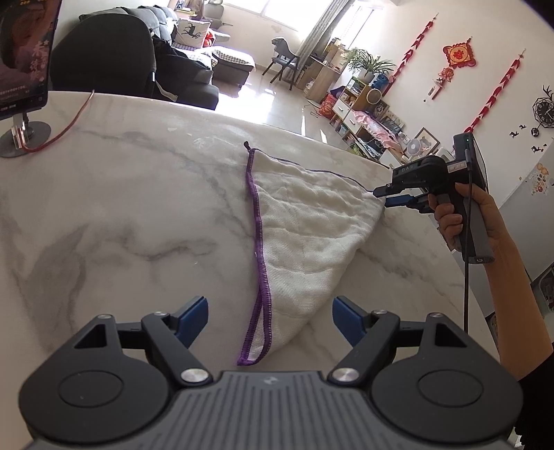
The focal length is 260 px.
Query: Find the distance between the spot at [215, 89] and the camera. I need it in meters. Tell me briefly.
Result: The spot at [215, 89] has a depth from the camera of 1.023 meters.
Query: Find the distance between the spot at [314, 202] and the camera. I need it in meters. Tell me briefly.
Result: The spot at [314, 202] has a depth from the camera of 0.324 meters.
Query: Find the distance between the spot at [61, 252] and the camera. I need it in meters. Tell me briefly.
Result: The spot at [61, 252] has a depth from the camera of 0.148 meters.
